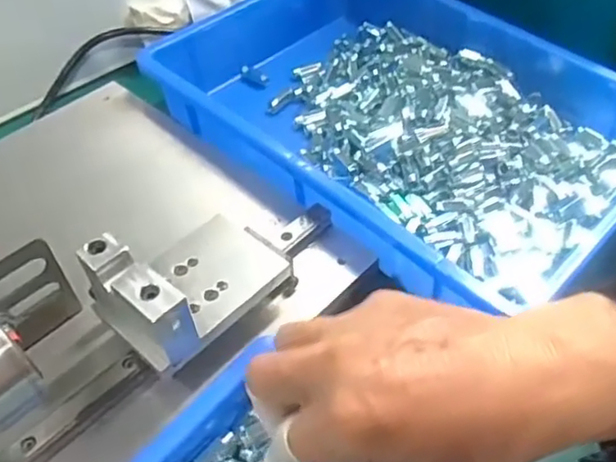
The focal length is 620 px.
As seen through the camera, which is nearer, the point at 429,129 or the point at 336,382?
the point at 336,382

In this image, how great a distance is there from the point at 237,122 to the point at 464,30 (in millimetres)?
226

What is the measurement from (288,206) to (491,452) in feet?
0.813

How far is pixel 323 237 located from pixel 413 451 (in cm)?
19.8

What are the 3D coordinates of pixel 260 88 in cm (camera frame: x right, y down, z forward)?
(-4.1, -12.7, 56.2)

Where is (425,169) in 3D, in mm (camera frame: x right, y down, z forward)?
(90, -47, 464)

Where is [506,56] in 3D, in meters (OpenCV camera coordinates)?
(0.168, -0.147, 0.511)

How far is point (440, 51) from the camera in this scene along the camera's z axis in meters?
0.558

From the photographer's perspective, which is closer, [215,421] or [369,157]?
[215,421]

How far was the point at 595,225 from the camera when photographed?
40.9 cm

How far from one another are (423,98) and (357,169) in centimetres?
8.1

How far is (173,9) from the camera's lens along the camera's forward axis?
57.9 centimetres

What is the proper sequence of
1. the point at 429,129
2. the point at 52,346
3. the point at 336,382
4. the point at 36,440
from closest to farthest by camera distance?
1. the point at 336,382
2. the point at 36,440
3. the point at 52,346
4. the point at 429,129

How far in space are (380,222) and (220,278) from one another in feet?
0.331

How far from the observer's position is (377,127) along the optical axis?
1.599ft

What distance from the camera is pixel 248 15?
56.0cm

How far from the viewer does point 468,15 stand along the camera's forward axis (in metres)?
0.520

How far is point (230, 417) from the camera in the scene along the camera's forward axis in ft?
1.106

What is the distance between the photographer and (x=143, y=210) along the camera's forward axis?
446 mm

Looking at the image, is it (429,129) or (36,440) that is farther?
(429,129)

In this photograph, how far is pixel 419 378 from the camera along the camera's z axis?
0.783 ft

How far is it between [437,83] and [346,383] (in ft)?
1.054

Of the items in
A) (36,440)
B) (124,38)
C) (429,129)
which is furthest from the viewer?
(124,38)
